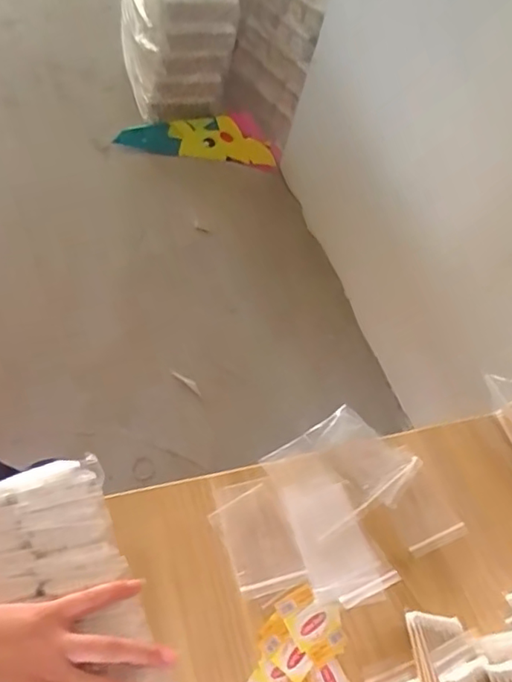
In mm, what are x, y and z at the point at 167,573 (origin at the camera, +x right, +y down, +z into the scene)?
(-79, 206, 509)

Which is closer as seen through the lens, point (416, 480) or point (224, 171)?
point (416, 480)

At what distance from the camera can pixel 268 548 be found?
53.2cm

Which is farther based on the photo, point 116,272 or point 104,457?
point 116,272

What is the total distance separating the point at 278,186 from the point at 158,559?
1.07 meters

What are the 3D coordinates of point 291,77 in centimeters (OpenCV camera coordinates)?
(9.8, -75.7, 165.0)

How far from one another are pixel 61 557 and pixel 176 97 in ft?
4.77

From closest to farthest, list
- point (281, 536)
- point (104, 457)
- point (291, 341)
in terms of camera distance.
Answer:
point (281, 536) < point (104, 457) < point (291, 341)

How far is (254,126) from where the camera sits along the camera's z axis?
1.70 m

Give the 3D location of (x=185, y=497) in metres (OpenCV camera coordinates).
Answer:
(-0.068, 0.149, 0.548)

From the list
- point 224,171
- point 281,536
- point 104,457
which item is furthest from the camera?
point 224,171

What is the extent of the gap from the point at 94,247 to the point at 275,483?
0.98 m

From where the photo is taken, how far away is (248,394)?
4.338ft

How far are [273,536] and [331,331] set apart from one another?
821 millimetres

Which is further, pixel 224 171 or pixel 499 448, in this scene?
pixel 224 171

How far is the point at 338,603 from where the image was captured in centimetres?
51.6

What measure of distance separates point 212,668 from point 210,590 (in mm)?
60

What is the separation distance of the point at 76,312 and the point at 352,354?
0.64 m

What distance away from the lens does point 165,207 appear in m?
1.42

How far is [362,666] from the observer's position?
0.49 meters

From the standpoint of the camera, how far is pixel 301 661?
1.604 ft

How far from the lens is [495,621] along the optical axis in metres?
0.53

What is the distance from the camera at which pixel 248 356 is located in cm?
133.5
